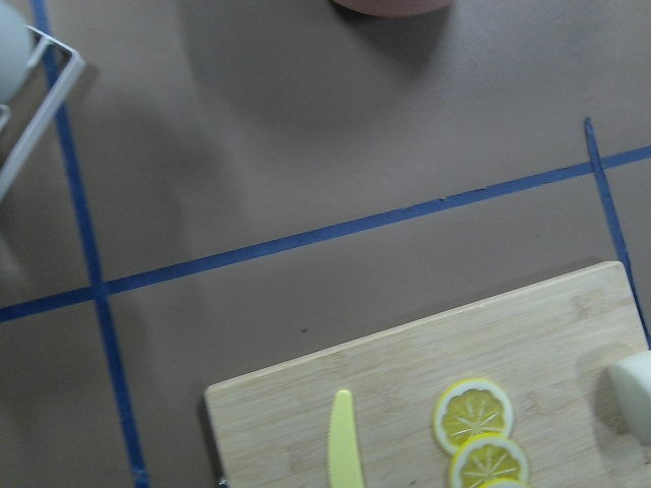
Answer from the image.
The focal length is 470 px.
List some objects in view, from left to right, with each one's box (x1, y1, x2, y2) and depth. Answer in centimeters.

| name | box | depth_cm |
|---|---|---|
| white cup | [0, 0, 34, 105] | 26.1 |
| white wire rack | [0, 26, 85, 202] | 34.5 |
| wooden cutting board | [205, 262, 651, 488] | 35.7 |
| yellow knife | [328, 390, 364, 488] | 32.8 |
| yellow lemon slice | [432, 378, 514, 454] | 34.1 |
| yellow lemon slice | [449, 434, 529, 488] | 33.7 |

